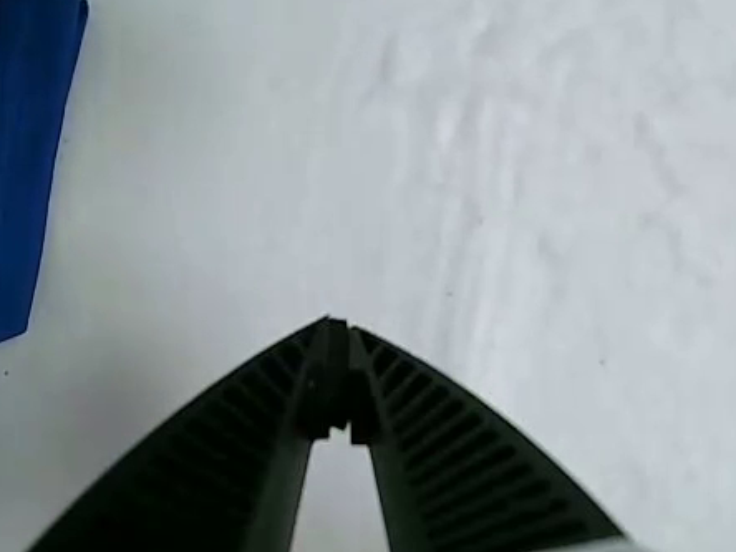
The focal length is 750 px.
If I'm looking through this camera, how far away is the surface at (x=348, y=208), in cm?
21.1 centimetres
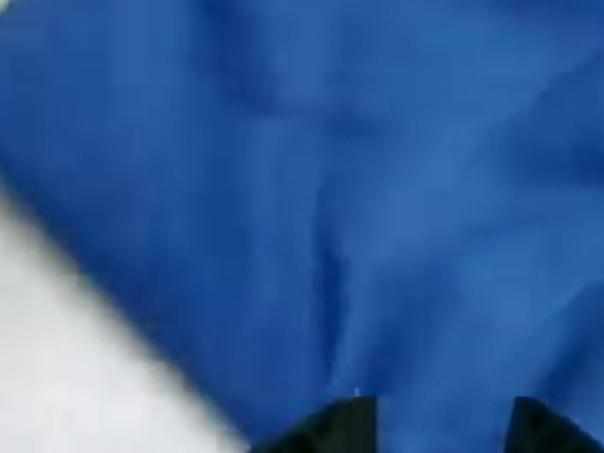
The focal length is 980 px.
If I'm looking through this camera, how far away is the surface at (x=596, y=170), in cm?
19.6 centimetres
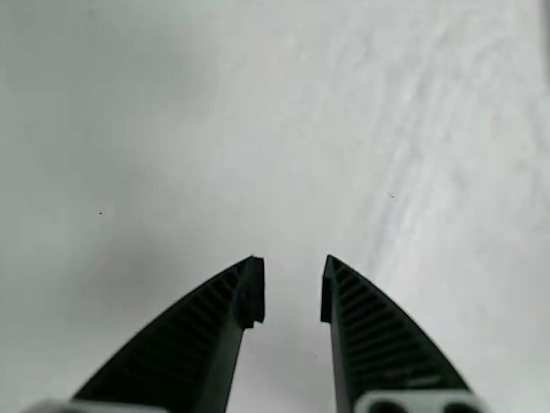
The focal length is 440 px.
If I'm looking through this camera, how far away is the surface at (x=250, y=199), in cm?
20.9 centimetres
